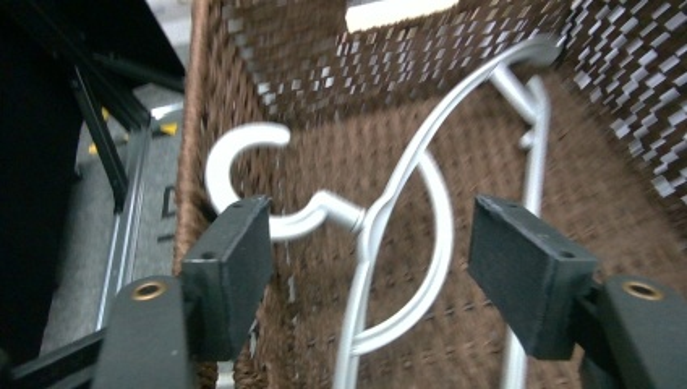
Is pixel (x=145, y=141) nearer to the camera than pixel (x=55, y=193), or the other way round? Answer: pixel (x=55, y=193)
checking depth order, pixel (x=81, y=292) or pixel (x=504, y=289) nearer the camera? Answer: pixel (x=504, y=289)
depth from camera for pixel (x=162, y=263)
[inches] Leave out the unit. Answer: 40.8
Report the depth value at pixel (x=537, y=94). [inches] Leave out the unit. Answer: 10.8
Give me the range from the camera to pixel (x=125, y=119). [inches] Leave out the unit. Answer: 49.4
